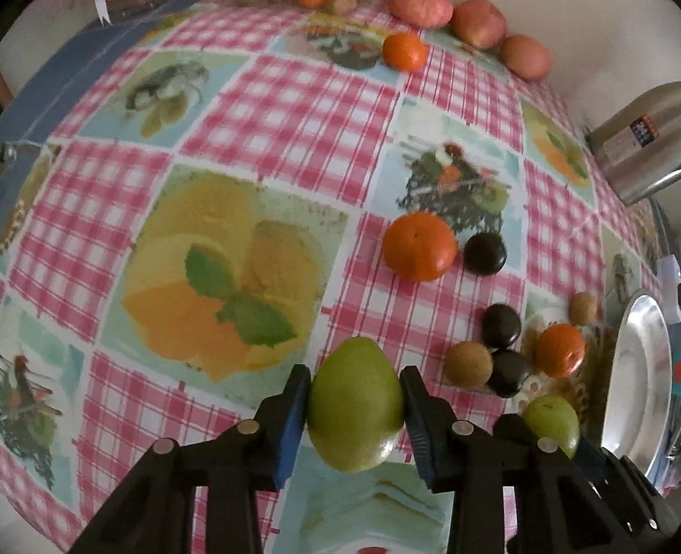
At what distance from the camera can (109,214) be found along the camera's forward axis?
5.31 inches

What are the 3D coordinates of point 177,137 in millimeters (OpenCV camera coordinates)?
(-109, -95, 156)

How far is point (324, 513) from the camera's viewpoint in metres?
0.115

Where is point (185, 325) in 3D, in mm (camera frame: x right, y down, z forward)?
(-78, 23, 130)

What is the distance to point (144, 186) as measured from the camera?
0.471 ft

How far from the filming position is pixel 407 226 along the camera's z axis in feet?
0.449

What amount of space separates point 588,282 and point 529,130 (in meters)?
0.163

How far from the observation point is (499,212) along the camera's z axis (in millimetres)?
185

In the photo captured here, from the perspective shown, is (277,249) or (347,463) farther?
(277,249)

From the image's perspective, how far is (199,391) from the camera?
12.3 cm

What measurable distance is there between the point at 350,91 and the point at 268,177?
0.336 feet

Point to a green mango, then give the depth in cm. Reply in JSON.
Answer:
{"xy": [355, 401], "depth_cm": 9.5}

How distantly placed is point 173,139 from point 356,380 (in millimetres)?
184

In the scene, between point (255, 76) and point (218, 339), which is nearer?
point (218, 339)

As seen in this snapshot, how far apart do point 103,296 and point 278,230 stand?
11.1 centimetres

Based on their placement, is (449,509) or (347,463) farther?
(449,509)

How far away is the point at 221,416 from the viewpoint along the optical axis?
12.1 centimetres

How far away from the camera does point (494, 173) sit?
19.5 cm
